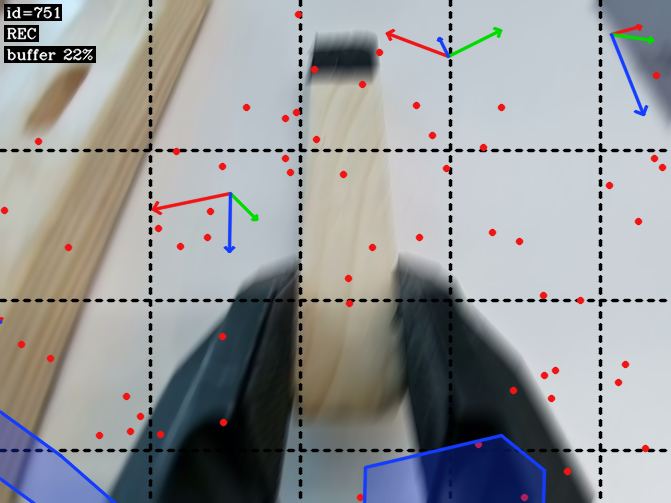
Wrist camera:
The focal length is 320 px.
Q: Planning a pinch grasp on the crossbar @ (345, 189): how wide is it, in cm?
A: roughly 2.8 cm
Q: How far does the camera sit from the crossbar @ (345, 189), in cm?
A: roughly 10.6 cm
